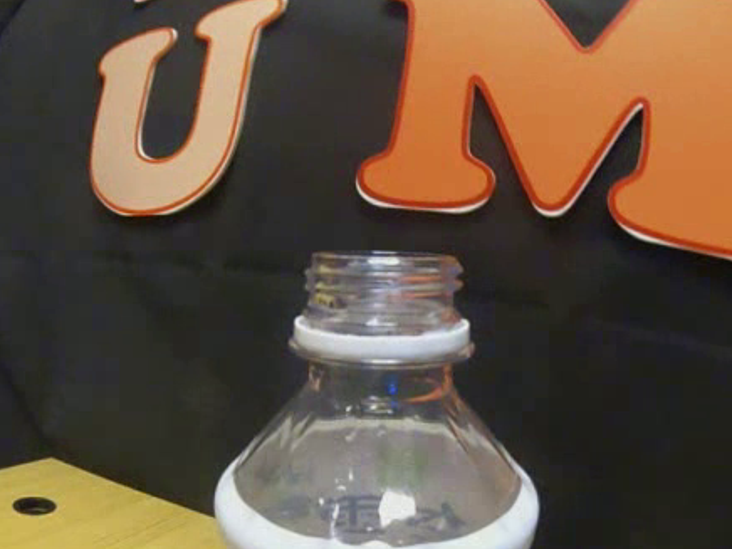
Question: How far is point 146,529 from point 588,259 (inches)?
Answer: 19.6

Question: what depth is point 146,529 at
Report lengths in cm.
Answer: 45.5

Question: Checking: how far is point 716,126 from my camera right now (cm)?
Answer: 34.7

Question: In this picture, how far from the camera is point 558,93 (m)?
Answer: 0.404

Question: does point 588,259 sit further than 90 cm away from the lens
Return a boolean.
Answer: false

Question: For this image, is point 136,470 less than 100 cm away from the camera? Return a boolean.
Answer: true

